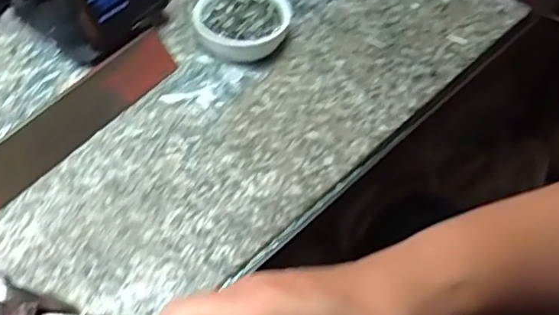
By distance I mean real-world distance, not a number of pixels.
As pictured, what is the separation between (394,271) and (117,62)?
26.1 centimetres

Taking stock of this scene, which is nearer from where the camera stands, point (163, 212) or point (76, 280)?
point (76, 280)

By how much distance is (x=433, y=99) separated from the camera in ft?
1.552

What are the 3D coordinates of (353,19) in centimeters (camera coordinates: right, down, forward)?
(5.9, -11.4, 52.0)

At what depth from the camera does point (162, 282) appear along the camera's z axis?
350mm

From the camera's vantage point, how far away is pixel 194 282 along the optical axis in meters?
0.352

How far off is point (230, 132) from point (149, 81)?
0.257 feet

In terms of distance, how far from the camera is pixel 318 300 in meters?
0.250

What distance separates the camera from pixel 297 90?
0.464 meters

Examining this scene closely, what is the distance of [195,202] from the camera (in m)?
0.389

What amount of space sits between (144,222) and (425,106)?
228 millimetres

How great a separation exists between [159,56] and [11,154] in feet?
0.459

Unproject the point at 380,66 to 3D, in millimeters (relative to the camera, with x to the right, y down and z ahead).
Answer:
(77, -70, 486)

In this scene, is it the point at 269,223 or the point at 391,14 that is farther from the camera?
the point at 391,14

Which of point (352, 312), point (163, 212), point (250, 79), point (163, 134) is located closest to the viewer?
point (352, 312)

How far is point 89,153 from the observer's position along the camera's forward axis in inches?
16.07

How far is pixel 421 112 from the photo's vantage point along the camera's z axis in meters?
0.464

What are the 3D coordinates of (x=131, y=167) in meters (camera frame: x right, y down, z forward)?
(-0.103, 0.006, 0.403)

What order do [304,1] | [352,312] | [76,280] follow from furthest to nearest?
1. [304,1]
2. [76,280]
3. [352,312]

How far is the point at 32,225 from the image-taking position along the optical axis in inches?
14.42

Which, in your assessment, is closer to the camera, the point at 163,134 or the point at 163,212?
the point at 163,212

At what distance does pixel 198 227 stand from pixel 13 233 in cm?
12.1

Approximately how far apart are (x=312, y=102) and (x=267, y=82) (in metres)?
0.039
